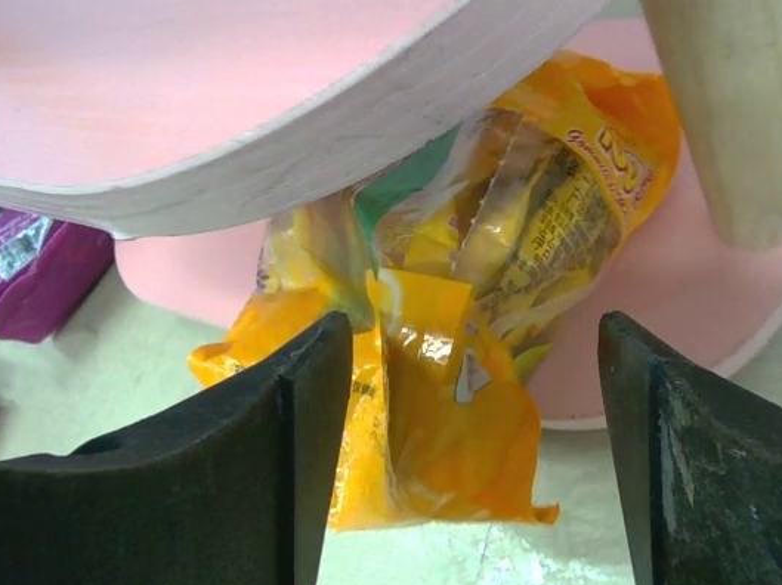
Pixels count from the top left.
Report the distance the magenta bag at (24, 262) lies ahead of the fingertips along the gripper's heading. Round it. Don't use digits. Fifteen centimetres.
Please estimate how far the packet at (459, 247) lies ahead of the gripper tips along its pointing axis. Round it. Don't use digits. Two centimetres.
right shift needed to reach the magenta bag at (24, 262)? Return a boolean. False
